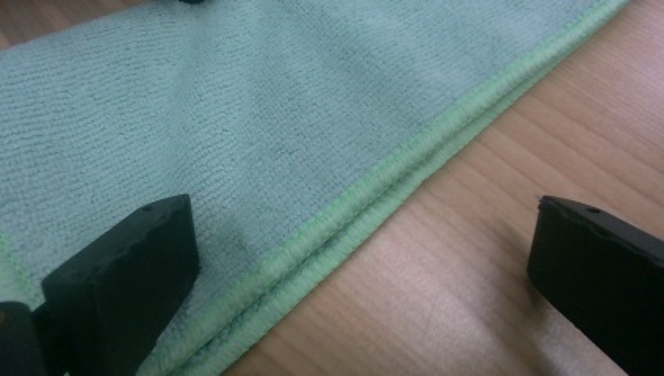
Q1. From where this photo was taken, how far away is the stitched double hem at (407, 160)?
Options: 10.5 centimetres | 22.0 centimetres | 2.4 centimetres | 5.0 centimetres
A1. 10.5 centimetres

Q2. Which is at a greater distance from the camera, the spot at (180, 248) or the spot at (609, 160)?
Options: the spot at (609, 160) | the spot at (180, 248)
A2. the spot at (609, 160)

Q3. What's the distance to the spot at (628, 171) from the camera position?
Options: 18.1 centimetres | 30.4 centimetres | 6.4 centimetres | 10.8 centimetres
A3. 10.8 centimetres

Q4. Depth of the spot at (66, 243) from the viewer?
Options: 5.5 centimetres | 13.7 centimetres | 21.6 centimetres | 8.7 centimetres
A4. 8.7 centimetres

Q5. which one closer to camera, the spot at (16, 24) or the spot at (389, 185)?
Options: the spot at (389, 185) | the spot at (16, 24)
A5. the spot at (389, 185)

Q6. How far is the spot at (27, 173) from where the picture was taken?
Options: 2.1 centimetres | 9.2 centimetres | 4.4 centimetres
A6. 9.2 centimetres

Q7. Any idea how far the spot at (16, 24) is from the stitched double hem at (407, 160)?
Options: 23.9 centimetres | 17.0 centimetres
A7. 17.0 centimetres

